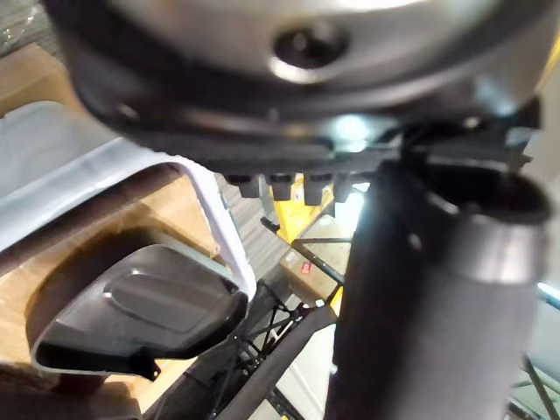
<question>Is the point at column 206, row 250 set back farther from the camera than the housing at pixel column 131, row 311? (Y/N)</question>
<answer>Y</answer>
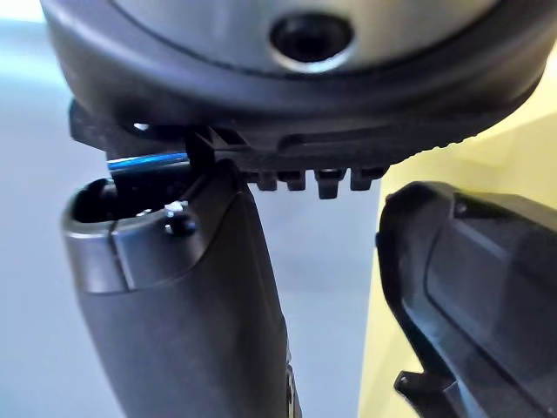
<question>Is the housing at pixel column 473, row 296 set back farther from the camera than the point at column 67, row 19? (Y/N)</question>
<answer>Y</answer>
